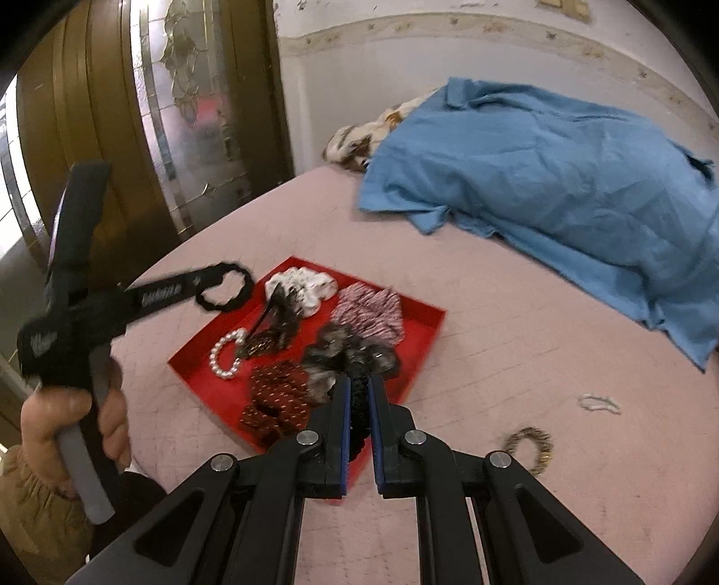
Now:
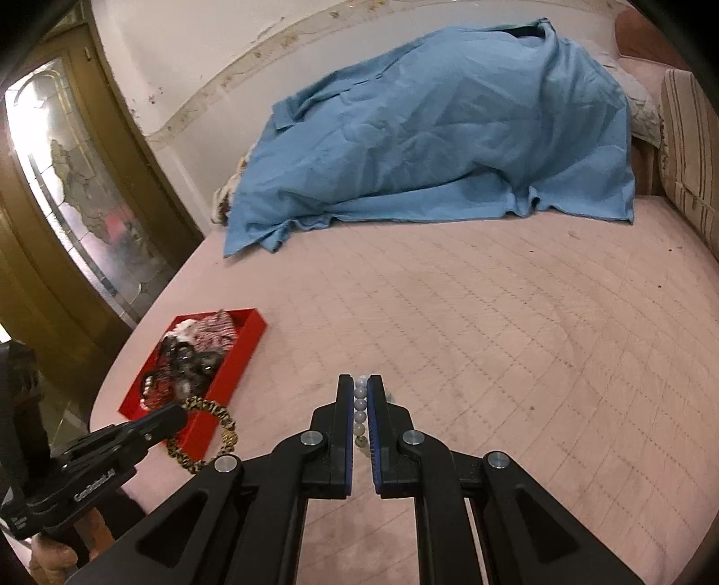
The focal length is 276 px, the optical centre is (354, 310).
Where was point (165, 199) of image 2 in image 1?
[270, 109]
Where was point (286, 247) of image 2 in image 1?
[441, 236]
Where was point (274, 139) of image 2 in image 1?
[442, 111]
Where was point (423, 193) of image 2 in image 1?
[589, 261]
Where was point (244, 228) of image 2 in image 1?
[383, 186]
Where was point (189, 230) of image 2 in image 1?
[282, 151]
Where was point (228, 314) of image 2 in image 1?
[397, 298]
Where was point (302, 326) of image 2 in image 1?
[487, 355]
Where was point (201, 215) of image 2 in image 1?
[301, 142]
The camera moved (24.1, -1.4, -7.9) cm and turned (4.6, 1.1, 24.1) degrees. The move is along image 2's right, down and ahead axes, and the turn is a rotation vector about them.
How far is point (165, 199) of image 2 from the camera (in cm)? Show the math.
In image 1: (270, 109)
Lens distortion: too large to triangulate
Depth: about 99.6 cm
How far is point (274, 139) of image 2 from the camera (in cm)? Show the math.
In image 1: (442, 111)
Lens distortion: too large to triangulate
Depth: about 70.1 cm
